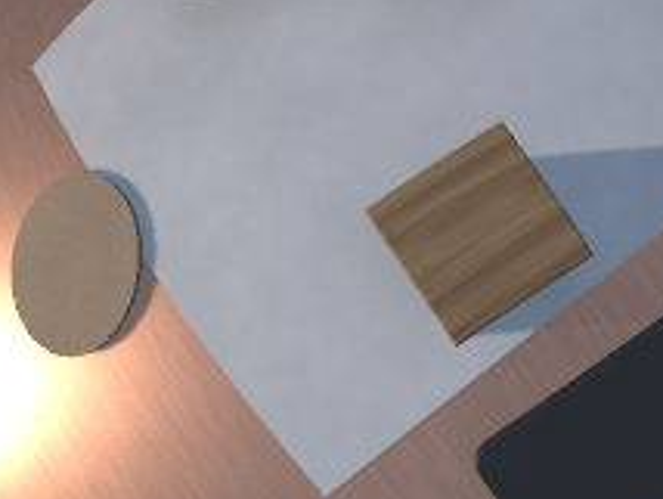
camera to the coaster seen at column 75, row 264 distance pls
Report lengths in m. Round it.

0.26 metres.

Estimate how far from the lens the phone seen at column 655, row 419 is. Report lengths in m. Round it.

0.19 metres.

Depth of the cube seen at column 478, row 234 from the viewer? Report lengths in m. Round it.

0.17 metres.

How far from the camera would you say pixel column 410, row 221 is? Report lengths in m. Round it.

0.17 metres.

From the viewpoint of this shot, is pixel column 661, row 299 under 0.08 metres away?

No.

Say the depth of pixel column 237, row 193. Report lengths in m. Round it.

0.25 metres.

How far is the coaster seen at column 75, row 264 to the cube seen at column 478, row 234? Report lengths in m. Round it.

0.20 metres.

